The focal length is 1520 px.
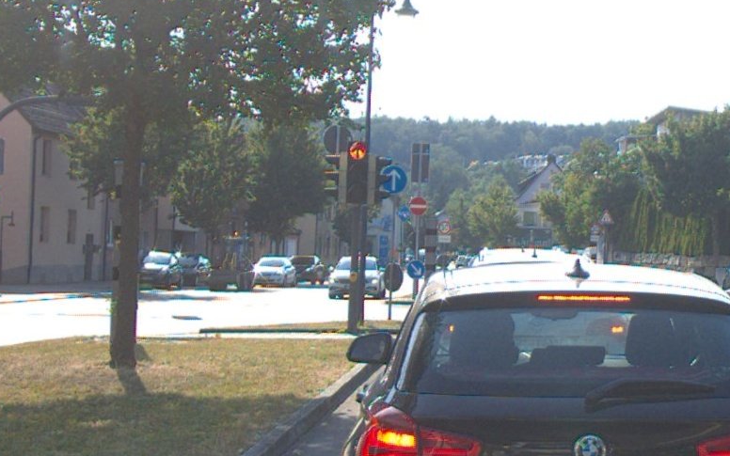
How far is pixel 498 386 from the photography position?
4.94 m

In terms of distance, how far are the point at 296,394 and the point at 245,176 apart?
209 ft

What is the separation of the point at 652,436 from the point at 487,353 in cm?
84

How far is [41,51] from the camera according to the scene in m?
15.6

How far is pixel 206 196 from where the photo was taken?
254 ft

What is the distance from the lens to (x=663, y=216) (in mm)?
72843

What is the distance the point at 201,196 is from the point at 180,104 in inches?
2438

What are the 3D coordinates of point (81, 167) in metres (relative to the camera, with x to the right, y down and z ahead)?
(-12.36, -2.50, 68.30)

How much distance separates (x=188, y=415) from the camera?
42.4 ft

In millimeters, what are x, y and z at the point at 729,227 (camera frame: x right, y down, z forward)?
(15504, -54, 63665)

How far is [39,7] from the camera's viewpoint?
52.0ft

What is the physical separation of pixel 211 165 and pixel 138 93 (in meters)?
62.2

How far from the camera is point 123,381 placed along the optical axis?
54.0 feet

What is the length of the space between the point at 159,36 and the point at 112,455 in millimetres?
6320

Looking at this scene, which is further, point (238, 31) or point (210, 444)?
point (238, 31)

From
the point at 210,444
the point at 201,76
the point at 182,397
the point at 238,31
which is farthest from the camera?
the point at 238,31

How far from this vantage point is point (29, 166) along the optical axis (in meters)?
62.5

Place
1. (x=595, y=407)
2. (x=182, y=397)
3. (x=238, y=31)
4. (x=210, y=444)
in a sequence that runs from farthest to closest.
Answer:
(x=238, y=31)
(x=182, y=397)
(x=210, y=444)
(x=595, y=407)

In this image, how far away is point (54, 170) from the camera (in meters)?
65.1

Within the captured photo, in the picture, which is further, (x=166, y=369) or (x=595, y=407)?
(x=166, y=369)

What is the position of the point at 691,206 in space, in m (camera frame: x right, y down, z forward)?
(13.26, -0.85, 60.80)

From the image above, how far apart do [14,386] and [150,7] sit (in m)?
3.90

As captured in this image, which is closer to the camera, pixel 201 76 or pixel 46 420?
pixel 46 420
